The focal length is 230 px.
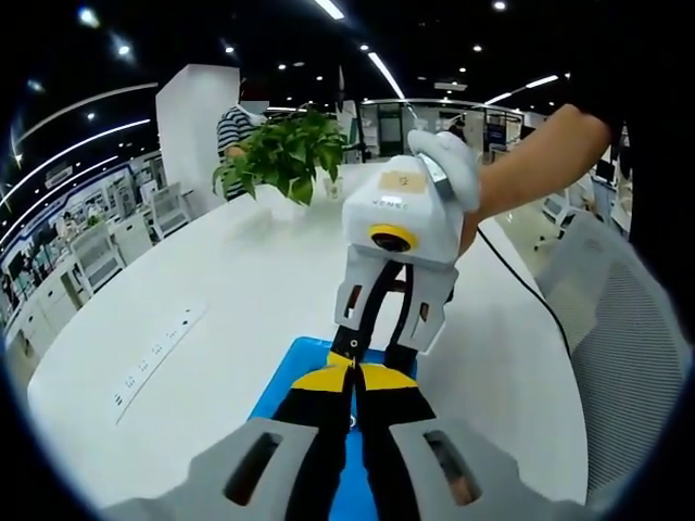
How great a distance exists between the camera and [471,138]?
4707mm

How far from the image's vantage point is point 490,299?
309mm

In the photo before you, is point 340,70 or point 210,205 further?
point 210,205

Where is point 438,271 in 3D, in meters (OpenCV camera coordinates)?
(0.061, 0.007, 0.156)

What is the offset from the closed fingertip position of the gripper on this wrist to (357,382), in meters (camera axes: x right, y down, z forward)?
(-0.001, 0.001, -0.013)

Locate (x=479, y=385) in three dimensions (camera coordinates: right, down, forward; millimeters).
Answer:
(138, 135, 196)

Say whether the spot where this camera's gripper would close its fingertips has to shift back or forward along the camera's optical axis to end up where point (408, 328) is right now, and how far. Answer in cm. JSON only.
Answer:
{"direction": "forward", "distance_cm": 3.7}

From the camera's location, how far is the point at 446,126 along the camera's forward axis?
4.891m

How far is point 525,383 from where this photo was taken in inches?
7.03

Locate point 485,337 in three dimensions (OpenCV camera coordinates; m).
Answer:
(0.173, 0.098, 0.251)

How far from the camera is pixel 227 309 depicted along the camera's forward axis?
34.1cm

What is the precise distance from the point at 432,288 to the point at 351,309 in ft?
0.208

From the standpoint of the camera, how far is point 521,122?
3.793 m

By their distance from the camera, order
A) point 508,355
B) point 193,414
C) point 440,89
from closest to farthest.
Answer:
point 193,414, point 508,355, point 440,89

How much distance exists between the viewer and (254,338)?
0.287 meters

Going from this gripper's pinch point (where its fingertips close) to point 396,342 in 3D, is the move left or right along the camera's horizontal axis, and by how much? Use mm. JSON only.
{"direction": "right", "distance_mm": 28}

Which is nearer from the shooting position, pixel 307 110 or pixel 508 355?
pixel 508 355

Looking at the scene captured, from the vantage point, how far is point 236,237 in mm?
611

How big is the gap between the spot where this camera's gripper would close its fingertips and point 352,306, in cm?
6.3

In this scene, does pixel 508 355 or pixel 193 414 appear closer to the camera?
pixel 193 414

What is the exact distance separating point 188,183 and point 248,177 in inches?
105.73

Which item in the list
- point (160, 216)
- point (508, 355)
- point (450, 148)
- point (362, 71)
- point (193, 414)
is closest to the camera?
point (450, 148)

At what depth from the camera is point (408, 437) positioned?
48mm

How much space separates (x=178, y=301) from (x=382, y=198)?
46.0 centimetres

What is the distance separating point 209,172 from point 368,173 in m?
2.306

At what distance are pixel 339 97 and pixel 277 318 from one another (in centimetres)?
197.0

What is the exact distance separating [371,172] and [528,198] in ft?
4.057
